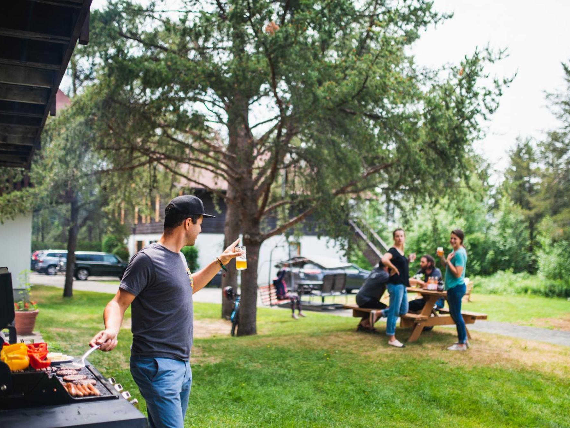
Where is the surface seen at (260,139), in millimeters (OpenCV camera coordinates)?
(-544, -1659, 12516)

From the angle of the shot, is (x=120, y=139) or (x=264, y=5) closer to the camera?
(x=264, y=5)

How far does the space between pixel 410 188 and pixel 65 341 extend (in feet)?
23.5

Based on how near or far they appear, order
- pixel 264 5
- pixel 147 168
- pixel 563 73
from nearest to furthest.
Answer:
pixel 264 5 < pixel 147 168 < pixel 563 73

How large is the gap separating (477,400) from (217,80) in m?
6.39

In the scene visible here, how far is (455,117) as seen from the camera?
363 inches

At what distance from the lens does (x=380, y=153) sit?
999cm

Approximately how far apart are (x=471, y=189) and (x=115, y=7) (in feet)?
25.6

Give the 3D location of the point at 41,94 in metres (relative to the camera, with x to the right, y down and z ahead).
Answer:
(-2.19, -1.08, 5.11)

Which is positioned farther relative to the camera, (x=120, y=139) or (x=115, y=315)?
(x=120, y=139)

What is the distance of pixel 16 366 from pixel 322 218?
801 centimetres

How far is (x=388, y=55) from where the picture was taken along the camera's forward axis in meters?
9.03

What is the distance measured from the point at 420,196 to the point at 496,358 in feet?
12.0

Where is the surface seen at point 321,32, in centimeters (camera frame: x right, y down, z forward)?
(55, -272, 842)

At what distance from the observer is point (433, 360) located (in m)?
8.12

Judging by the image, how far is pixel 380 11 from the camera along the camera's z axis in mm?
10477

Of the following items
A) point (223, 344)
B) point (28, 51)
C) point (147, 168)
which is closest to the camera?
point (28, 51)

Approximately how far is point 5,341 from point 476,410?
467cm

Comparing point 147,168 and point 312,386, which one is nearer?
point 312,386

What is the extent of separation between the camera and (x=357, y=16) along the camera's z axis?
987 cm

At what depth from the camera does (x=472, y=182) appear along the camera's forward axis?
11.6 metres

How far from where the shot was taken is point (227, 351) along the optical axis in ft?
30.1

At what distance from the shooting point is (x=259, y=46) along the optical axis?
896cm
